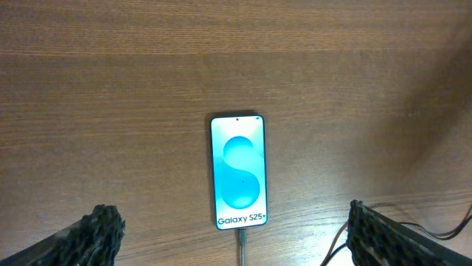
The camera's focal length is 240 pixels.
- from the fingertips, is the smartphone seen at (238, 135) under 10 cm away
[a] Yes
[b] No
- [b] No
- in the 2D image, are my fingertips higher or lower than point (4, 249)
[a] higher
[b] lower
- [a] higher
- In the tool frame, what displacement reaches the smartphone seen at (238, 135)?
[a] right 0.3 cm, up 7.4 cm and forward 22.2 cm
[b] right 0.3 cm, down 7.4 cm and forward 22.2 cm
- [b] right 0.3 cm, down 7.4 cm and forward 22.2 cm
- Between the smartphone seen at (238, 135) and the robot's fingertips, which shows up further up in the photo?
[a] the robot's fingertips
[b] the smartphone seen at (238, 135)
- [b] the smartphone seen at (238, 135)
